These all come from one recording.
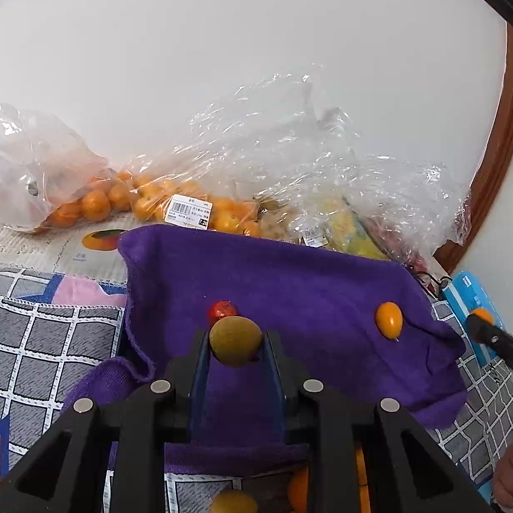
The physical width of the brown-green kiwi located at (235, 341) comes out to 0.023 m.
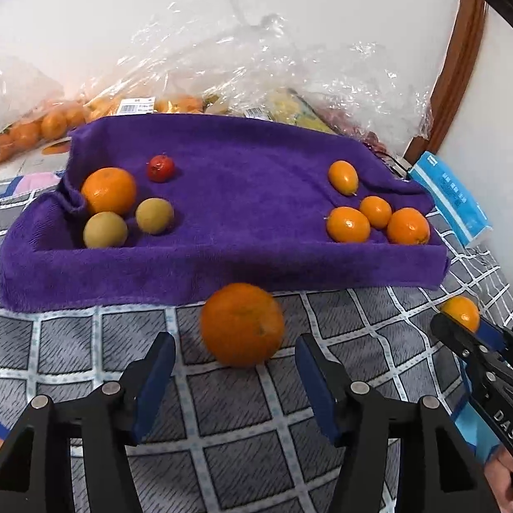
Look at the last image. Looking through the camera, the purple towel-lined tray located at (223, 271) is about 0.132 m away.
